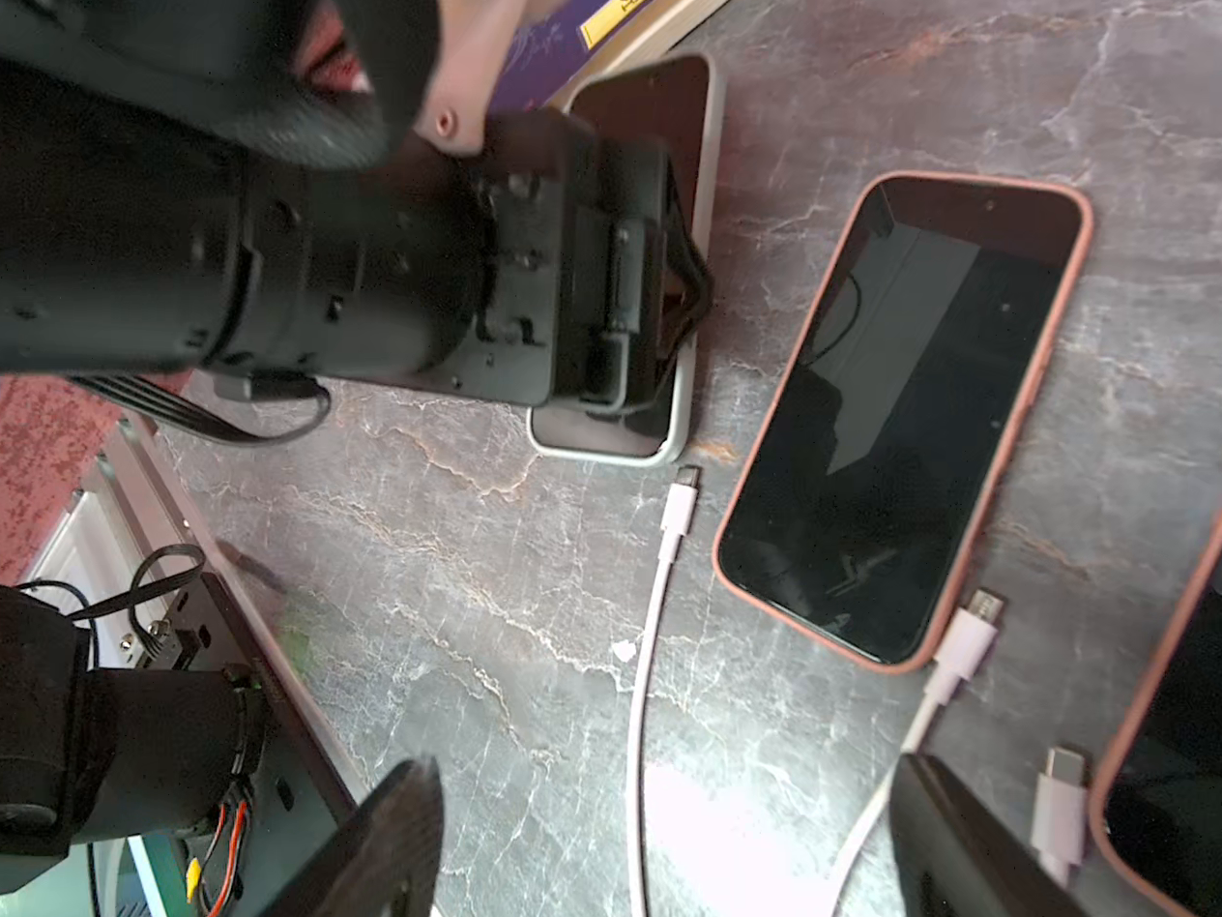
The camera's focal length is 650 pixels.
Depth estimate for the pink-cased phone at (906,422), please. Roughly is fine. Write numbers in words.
Two hundred six millimetres
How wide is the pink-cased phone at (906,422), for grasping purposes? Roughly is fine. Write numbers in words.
Seventy-three millimetres
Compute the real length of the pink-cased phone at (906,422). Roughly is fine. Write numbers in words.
One hundred fifty millimetres
